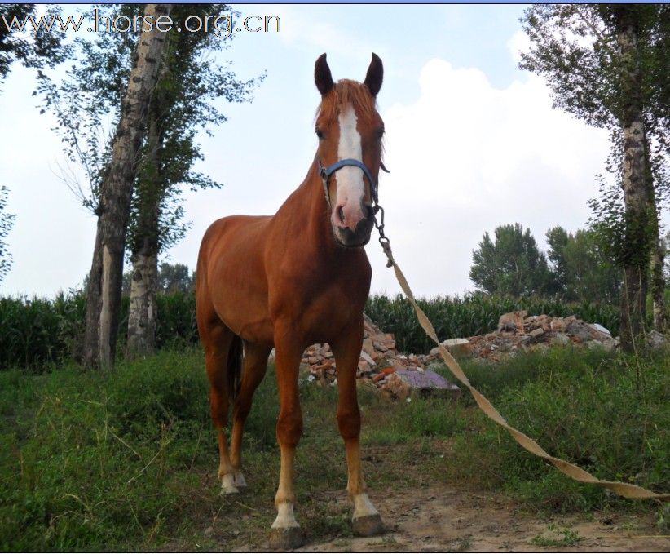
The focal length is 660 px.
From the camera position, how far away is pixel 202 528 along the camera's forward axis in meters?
4.37

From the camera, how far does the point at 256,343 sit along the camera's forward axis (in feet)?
17.9

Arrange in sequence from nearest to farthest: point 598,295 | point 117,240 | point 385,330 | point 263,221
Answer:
1. point 263,221
2. point 117,240
3. point 385,330
4. point 598,295

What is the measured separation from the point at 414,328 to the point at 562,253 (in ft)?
175

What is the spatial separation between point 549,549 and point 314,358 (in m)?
9.51

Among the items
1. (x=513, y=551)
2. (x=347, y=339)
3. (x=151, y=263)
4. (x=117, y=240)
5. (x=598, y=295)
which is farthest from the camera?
(x=598, y=295)

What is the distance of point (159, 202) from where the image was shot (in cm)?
1645

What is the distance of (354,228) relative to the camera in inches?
133

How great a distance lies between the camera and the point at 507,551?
11.4ft

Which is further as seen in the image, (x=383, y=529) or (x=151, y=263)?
(x=151, y=263)

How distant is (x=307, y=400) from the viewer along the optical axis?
31.4ft

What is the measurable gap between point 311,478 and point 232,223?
2.47m

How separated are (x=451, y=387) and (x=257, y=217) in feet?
16.6

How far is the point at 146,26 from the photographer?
10117mm

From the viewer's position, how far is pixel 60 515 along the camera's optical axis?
3.82 meters

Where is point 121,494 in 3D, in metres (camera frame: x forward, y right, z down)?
(4.16, -1.34, 1.36)

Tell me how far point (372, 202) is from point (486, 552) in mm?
1951

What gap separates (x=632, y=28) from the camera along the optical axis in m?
13.0

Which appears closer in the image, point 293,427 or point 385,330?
point 293,427

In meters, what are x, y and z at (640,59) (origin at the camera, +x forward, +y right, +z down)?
(12.54, 5.77, -4.12)

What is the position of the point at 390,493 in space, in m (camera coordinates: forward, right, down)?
(5.14, 0.43, 1.67)

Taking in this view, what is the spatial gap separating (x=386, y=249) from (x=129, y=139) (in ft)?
24.0
